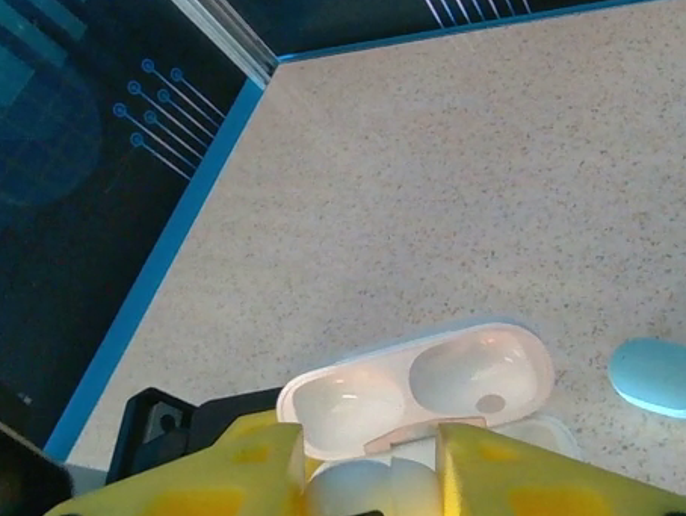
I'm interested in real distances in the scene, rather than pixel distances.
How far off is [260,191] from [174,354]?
21.5 cm

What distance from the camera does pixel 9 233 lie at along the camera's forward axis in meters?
0.69

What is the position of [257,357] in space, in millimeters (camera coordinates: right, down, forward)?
(-83, 97, 587)

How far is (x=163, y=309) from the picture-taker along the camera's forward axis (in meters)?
0.72

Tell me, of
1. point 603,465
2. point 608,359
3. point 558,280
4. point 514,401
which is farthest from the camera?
point 558,280

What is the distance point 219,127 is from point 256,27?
155mm

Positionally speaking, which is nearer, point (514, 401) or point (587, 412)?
point (514, 401)

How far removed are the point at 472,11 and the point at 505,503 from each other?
67.4 centimetres

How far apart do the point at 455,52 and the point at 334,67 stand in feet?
0.61

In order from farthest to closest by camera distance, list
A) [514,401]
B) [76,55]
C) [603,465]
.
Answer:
1. [76,55]
2. [603,465]
3. [514,401]

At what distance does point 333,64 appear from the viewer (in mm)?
774

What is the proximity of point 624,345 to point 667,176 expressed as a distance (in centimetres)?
14.6

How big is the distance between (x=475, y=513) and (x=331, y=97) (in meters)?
0.71

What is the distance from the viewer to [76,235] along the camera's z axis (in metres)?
0.75

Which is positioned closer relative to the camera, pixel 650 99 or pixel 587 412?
pixel 587 412

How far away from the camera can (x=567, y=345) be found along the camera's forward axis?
41.3cm

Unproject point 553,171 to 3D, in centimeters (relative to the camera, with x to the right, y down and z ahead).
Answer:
(17.7, -7.3, 48.9)

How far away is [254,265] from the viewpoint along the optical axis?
0.66 m

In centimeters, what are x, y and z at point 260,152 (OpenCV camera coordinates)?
(-10.6, -13.8, 76.7)

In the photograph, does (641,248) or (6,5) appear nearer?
(641,248)

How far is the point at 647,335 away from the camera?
385 millimetres

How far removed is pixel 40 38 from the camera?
0.69 m

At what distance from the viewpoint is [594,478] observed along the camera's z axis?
7.0 cm
